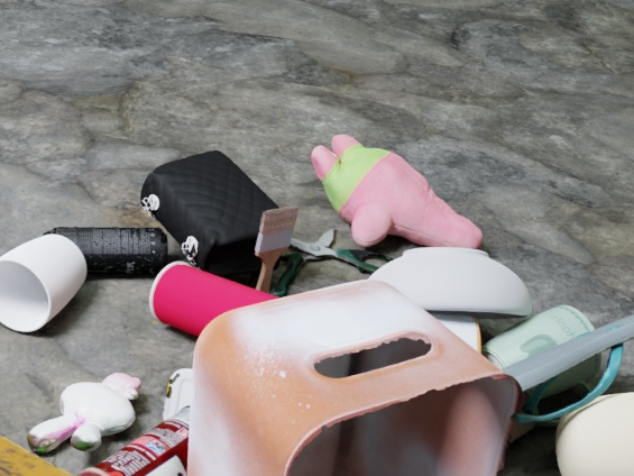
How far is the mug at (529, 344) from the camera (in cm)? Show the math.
Edge pixels: (486, 356), (594, 327)
Real size ~ 11.2 cm
Size in pixels = sqrt((594 - 486)**2 + (356 - 327)**2) = 112 px
Focal length ~ 1030 px
Distance = focal length * real size / size in pixels = 1030 * 11.2 / 112 = 103.0 cm
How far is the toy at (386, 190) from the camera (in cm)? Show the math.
Edge pixels: (340, 134), (462, 248)
Real size ~ 20.7 cm
Size in pixels = sqrt((462 - 340)**2 + (248 - 134)**2) = 167 px
Distance = focal length * real size / size in pixels = 1030 * 20.7 / 167 = 127.7 cm
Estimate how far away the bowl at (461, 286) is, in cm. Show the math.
Edge pixels: (369, 276), (527, 288)
Real size ~ 16.4 cm
Size in pixels = sqrt((527 - 369)**2 + (288 - 276)**2) = 158 px
Distance = focal length * real size / size in pixels = 1030 * 16.4 / 158 = 106.9 cm
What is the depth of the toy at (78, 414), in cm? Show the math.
Edge pixels: (27, 436), (134, 409)
Real size ~ 10.1 cm
Size in pixels = sqrt((134 - 27)**2 + (436 - 409)**2) = 110 px
Distance = focal length * real size / size in pixels = 1030 * 10.1 / 110 = 94.6 cm
